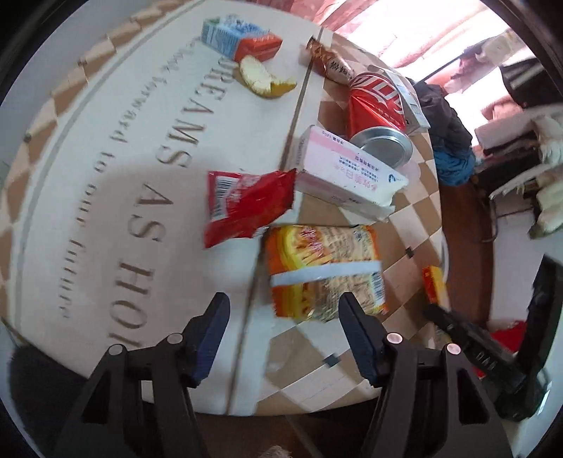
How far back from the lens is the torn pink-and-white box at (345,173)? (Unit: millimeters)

155 mm

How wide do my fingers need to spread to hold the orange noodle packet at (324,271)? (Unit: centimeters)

6.8 cm

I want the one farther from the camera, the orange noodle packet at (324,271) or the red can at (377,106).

The red can

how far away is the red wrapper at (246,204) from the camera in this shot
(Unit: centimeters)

12.4 cm

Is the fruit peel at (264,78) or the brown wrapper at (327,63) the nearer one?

The fruit peel

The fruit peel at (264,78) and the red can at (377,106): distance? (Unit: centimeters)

11.5 cm

